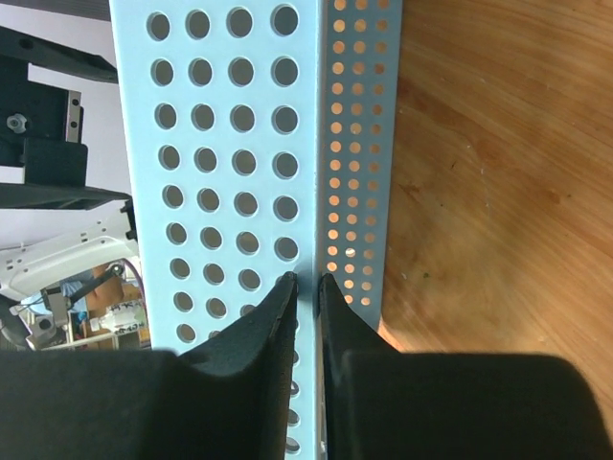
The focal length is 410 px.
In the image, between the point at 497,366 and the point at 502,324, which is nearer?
the point at 497,366

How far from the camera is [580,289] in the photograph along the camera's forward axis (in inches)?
8.31

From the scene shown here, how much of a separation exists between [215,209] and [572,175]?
0.595 ft

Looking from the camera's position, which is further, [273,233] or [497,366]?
[273,233]

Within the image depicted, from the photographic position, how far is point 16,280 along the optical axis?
1.922ft

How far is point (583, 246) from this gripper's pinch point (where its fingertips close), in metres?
0.155

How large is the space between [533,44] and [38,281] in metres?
0.656

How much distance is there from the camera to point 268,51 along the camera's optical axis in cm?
12.8

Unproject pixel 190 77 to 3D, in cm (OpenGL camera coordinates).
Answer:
(-3.7, 4.9, -13.4)

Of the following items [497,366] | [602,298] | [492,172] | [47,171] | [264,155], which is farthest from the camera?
[47,171]

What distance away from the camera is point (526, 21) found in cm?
21.5

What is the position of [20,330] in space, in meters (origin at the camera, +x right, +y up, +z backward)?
(-0.529, -0.186, -0.784)

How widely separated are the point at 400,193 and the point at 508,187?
0.096 m

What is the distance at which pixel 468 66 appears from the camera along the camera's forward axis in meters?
0.252

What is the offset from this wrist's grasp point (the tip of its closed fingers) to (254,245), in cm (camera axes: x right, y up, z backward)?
(-2.0, 1.3, -0.2)

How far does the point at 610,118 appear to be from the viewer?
0.188 meters

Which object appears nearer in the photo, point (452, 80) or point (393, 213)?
point (452, 80)

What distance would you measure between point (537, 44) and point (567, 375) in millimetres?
235

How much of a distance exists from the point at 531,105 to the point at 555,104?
0.043 feet

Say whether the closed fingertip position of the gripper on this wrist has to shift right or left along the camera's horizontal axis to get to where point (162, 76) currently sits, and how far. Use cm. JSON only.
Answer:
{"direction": "left", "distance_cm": 4.9}

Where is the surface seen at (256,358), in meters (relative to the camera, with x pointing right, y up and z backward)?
(-0.009, -0.023, -0.073)

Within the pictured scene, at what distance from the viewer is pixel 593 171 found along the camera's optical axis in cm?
19.8

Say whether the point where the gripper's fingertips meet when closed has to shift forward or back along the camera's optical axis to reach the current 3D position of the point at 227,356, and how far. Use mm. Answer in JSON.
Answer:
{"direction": "back", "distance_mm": 74}

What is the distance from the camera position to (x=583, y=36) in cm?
19.2

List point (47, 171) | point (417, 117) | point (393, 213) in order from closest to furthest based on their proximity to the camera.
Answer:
point (417, 117) → point (393, 213) → point (47, 171)

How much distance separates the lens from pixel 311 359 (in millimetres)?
154

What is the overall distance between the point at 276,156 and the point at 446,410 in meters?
0.115
